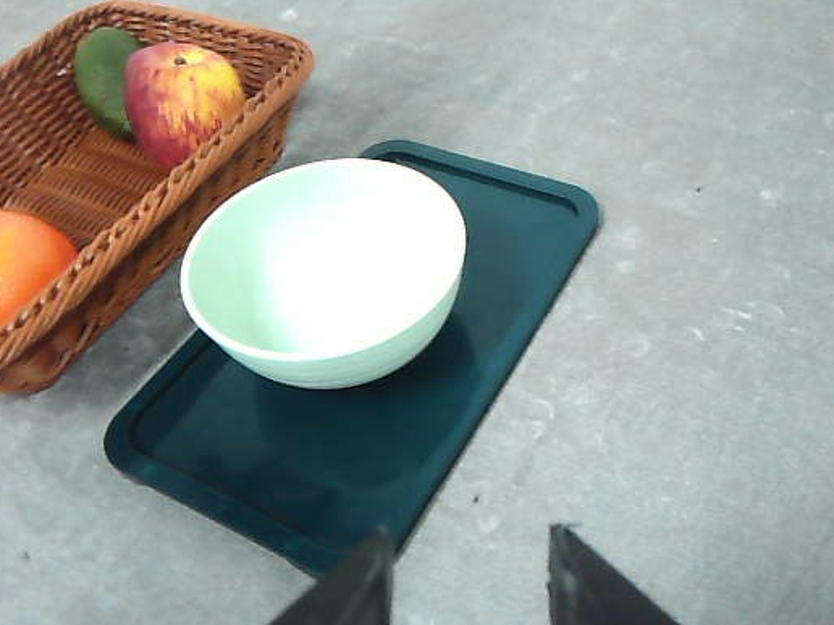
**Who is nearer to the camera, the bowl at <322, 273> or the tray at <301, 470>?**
tray

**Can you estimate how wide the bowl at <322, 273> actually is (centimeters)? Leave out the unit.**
12.8

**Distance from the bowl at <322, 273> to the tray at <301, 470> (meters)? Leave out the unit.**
0.115

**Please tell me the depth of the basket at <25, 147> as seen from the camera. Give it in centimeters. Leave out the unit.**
47.4

